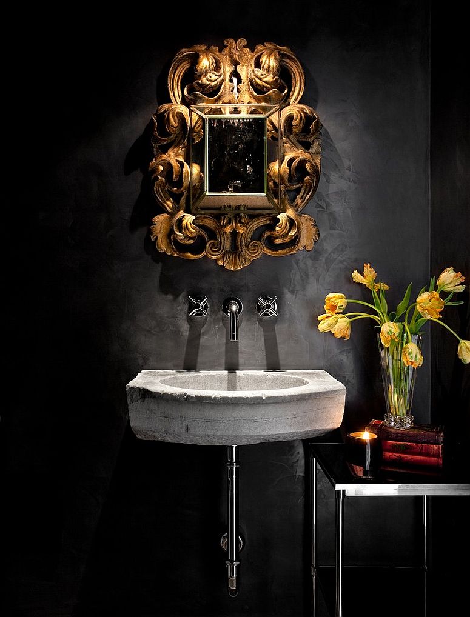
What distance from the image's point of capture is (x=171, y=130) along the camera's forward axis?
72.2 inches

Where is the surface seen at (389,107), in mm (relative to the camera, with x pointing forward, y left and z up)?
(1881, -525, 685)

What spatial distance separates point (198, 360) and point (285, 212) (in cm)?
58

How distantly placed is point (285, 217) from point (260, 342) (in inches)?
17.0

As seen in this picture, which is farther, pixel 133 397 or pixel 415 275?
pixel 415 275

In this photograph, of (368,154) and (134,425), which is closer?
(134,425)

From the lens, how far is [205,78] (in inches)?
71.4

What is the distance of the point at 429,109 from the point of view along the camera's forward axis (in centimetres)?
188

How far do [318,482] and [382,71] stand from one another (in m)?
1.42

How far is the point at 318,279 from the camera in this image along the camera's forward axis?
1.89 m

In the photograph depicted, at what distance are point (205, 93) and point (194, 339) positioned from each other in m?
0.82

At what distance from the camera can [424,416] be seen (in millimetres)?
1894

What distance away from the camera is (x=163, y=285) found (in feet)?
6.17

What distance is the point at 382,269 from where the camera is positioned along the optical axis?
6.19 ft

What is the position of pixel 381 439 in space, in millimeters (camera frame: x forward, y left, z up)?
(1491, -395, -355)

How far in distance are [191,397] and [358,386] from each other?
28.3 inches

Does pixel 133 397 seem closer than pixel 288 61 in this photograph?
Yes

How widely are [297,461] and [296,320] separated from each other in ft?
1.57

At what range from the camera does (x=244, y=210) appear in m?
1.82

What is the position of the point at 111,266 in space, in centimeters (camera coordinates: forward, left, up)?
(188, 42, 14)

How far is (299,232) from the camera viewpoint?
1.86 metres
